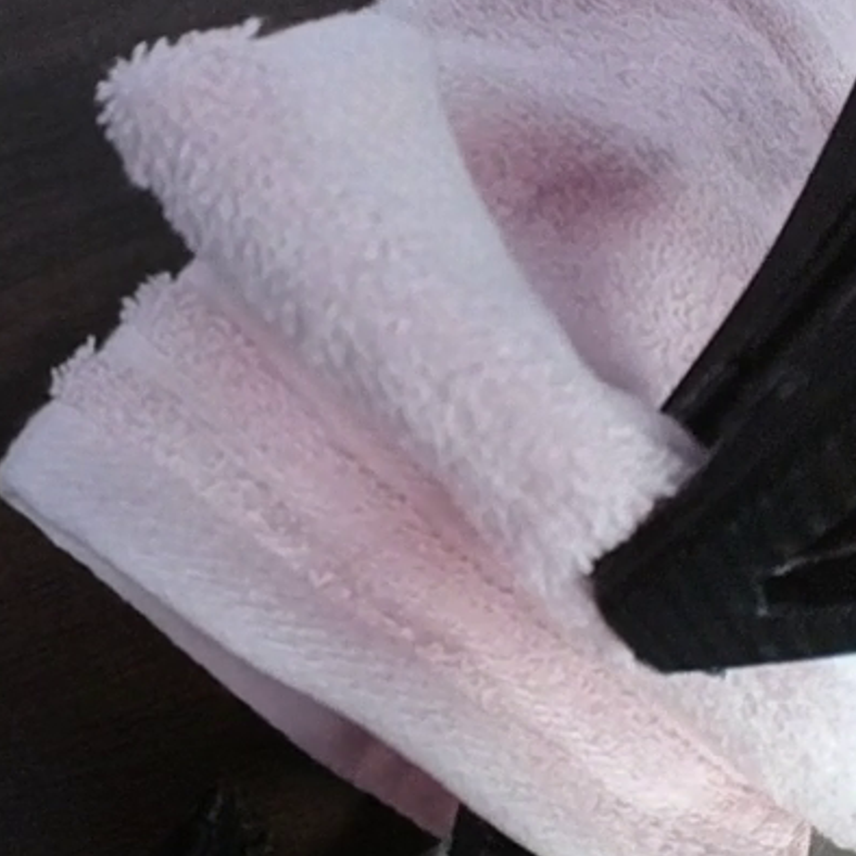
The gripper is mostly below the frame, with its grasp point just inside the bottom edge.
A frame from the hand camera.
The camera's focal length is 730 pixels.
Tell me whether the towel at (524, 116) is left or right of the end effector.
right
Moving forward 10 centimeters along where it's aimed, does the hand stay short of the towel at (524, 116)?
no
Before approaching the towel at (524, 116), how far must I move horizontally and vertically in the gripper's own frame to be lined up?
3.0 centimeters to the right and 9.1 centimeters up
